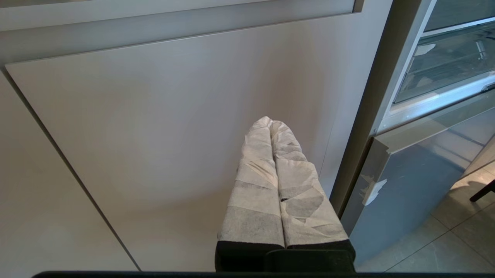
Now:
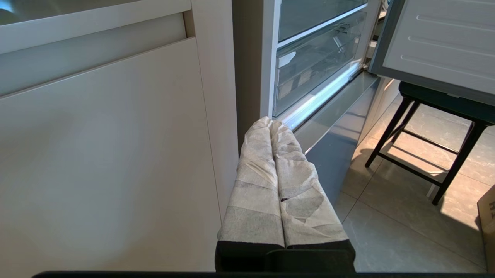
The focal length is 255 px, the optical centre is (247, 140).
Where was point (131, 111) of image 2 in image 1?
[302, 59]
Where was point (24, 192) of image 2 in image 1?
[233, 93]
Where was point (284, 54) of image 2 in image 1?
[424, 44]
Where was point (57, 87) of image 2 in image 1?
[275, 29]
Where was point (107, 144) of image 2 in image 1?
[280, 79]
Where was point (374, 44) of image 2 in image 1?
out of view
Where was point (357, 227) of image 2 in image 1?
[442, 257]
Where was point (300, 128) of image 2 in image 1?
[414, 122]
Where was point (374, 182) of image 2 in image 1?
[479, 219]
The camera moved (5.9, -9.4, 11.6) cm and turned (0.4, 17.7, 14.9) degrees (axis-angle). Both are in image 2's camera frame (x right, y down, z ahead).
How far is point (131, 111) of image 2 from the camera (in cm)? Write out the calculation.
Same point in image 1: (302, 59)
Lens distortion: small
Without the rotation = (302, 59) rotated by (-0.4, -17.7, -14.9) degrees = (201, 60)
Disparity in x = 201 - 131 = 70 px
Pixels from centre = 201 - 247 = -46 px
Depth = (focal length * move right - pixels from centre * move ahead) / disparity = (255 * 5.9 - (-46) * 11.6) / 70 = (1504.5 - (-533.6)) / 70 = 2038.1 / 70 = 29.1 cm
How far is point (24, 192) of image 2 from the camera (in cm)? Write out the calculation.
Same point in image 1: (233, 93)
Lens distortion: small
Without the rotation = (233, 93) rotated by (-0.4, -17.7, -14.9) degrees = (138, 108)
Disparity in x = 138 - 24 = 114 px
Pixels from centre = 138 - 247 = -109 px
Depth = (focal length * move right - pixels from centre * move ahead) / disparity = (255 * 5.9 - (-109) * 11.6) / 114 = (1504.5 - (-1264.4)) / 114 = 2768.9 / 114 = 24.3 cm
